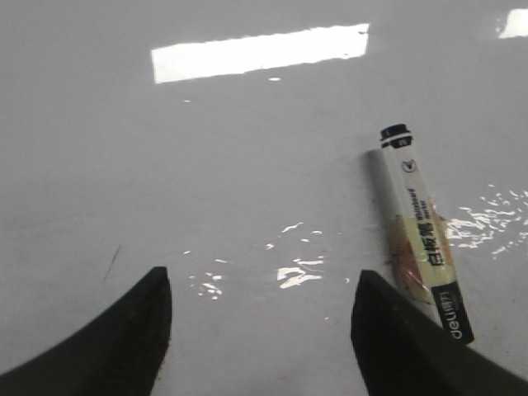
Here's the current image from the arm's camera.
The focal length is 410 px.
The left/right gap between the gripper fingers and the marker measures 75 mm to the right.
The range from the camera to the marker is 189 mm.
